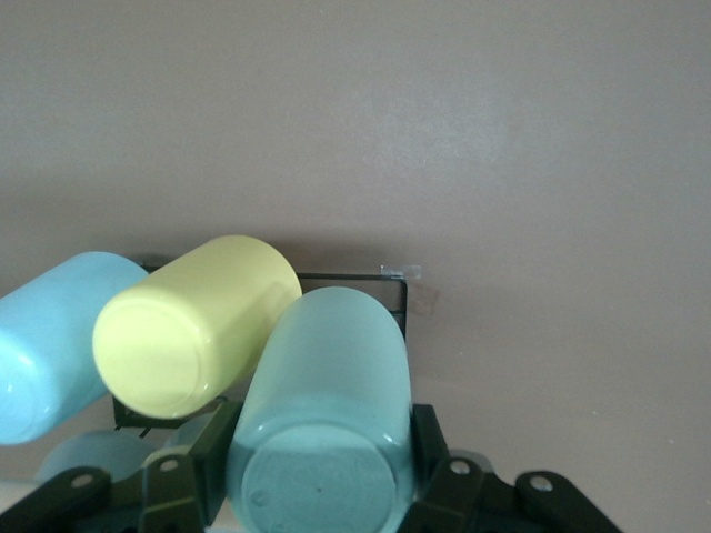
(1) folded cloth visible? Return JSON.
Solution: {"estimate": false}
